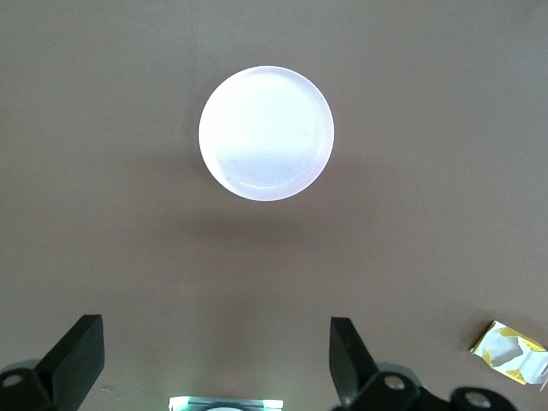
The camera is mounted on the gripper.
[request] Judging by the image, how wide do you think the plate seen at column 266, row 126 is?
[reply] ~186 mm.
